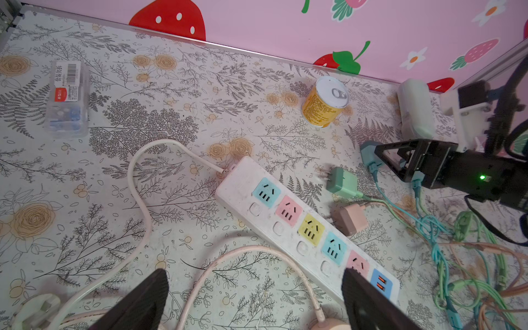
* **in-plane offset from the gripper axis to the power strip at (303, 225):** right 7 cm, down 10 cm
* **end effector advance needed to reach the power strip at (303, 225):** 15 cm
